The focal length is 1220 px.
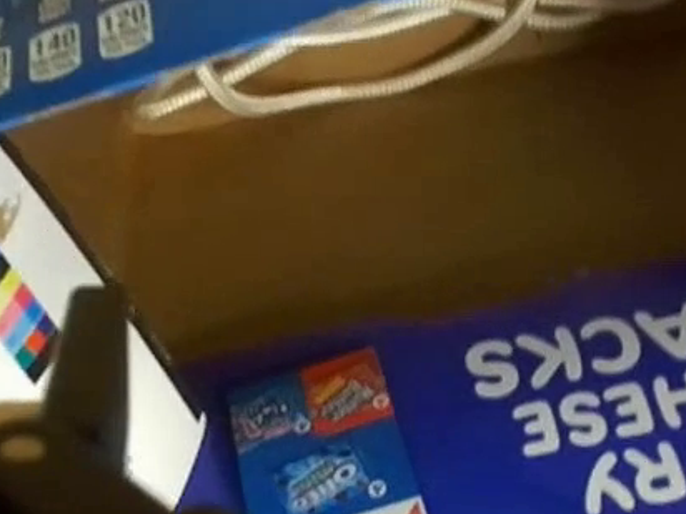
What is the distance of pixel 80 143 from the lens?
0.43m

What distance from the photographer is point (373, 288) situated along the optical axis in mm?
383

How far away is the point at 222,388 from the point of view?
1.195ft

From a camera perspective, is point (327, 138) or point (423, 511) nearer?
point (423, 511)

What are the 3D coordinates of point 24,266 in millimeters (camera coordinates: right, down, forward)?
(-77, 3, 291)

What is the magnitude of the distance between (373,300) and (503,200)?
2.37 inches

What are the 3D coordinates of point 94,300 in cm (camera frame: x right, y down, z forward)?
(-3.1, 0.5, 15.0)

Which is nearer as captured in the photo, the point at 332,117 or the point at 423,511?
the point at 423,511

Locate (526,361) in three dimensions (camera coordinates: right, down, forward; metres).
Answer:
(0.049, 0.028, 0.343)

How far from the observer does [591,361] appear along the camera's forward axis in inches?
13.32

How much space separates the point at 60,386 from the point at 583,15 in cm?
37.3

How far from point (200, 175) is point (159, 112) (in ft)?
0.11

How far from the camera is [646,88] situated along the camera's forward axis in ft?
1.47

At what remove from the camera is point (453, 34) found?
0.47 metres

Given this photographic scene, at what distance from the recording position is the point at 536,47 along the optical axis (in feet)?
1.56

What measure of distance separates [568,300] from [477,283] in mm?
29

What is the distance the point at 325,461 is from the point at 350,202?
0.390ft

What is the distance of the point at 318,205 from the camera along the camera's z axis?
16.91 inches

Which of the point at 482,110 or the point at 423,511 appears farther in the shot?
the point at 482,110

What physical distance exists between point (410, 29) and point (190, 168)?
10.0 centimetres

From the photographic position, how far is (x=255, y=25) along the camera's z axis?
21.4 cm
